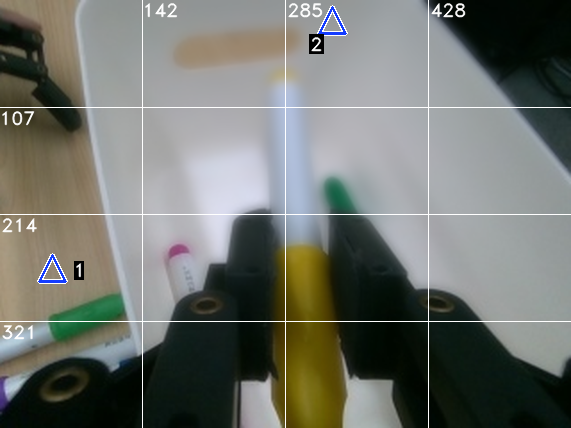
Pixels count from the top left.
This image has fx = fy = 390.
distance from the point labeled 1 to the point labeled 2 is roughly 24.3 centimetres
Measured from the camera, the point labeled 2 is 24.3 centimetres away.
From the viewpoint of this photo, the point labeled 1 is 25.1 centimetres away.
